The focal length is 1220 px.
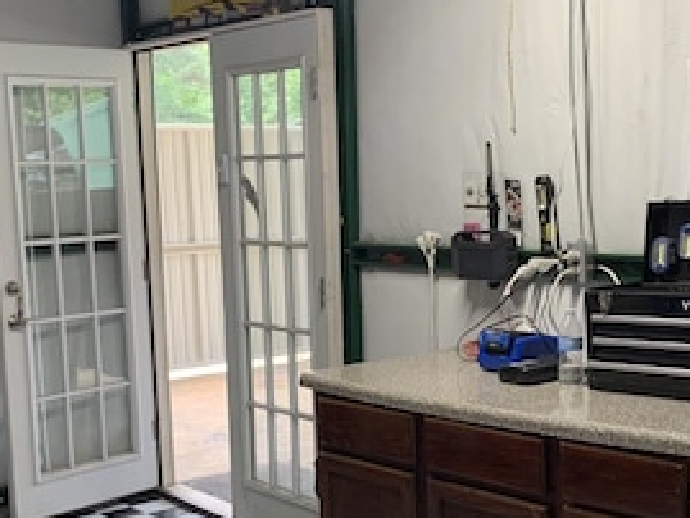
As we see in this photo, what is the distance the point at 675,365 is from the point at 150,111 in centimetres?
357

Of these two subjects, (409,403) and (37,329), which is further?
(37,329)

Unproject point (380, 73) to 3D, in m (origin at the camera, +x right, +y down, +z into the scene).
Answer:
(0.14, -0.68, 4.56)

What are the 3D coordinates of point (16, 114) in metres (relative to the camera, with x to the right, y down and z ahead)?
(-1.43, -0.63, 5.52)

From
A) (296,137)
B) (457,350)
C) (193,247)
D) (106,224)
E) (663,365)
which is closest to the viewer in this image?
(663,365)

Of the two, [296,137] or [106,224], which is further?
[106,224]

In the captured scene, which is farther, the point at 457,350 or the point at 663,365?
the point at 457,350

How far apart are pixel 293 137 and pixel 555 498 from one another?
2.37m

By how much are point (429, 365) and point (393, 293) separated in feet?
2.51

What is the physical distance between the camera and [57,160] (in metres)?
5.68

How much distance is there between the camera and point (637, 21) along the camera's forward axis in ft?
11.7

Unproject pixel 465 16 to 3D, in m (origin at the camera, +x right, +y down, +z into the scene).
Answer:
(0.41, -0.81, 4.18)

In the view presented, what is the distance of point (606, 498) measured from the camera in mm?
2792

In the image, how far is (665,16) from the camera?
3482 mm

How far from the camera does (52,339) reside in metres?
5.70

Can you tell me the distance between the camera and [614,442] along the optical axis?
9.05 feet

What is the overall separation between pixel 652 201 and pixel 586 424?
37.3 inches

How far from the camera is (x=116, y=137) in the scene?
19.2ft

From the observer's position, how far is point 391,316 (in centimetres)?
459

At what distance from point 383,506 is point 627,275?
101 centimetres

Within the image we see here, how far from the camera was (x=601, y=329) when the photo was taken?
10.5 ft

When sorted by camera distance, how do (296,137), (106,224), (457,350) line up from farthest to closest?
1. (106,224)
2. (296,137)
3. (457,350)

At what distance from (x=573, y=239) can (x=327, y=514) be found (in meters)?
1.15
